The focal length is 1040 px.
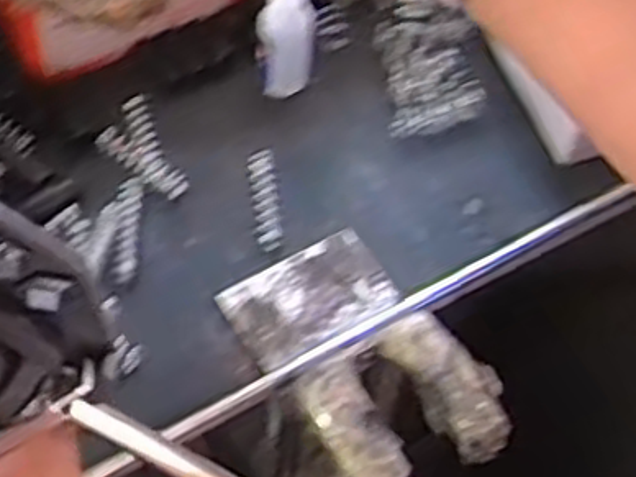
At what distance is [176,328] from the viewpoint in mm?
496

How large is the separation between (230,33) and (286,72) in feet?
0.14

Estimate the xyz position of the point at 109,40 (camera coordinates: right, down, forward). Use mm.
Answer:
(-109, -103, 535)

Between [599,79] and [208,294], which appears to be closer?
[599,79]

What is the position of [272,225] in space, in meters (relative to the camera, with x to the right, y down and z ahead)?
(-0.023, -0.007, 0.519)

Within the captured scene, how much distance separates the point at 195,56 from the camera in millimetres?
562

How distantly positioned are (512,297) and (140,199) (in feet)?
0.76

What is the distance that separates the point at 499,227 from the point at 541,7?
0.660 ft

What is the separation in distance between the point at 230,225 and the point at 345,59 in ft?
0.42

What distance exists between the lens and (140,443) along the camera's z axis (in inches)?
10.15

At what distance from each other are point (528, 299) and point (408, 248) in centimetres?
11.7

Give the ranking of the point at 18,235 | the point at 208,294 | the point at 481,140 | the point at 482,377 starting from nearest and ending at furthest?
the point at 18,235
the point at 482,377
the point at 208,294
the point at 481,140

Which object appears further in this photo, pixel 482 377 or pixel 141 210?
pixel 141 210

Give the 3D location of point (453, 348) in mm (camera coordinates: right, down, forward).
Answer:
(59, 48, 466)

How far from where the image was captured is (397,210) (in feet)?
1.77

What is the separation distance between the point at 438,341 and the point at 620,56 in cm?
16.8

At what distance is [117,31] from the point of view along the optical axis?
1.753 ft

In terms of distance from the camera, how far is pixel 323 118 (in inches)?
22.10

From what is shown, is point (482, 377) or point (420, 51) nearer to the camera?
point (482, 377)

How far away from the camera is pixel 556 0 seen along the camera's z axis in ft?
1.13

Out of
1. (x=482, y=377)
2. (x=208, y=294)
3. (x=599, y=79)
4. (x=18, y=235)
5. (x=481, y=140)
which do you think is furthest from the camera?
(x=481, y=140)

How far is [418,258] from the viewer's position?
0.53 meters

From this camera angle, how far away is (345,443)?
0.44m
